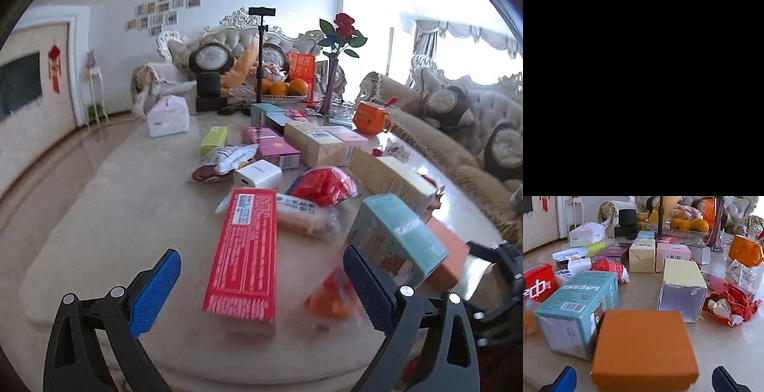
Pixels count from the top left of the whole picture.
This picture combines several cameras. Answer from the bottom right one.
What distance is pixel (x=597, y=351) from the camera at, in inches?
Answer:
4.2 inches
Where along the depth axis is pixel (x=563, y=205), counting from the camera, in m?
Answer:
2.983 meters
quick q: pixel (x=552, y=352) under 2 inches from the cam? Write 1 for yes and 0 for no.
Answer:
0
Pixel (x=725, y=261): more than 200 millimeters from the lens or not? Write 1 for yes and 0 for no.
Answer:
1
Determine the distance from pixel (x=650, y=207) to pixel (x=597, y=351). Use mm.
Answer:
2016 millimeters
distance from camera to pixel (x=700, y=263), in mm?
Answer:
374 millimeters
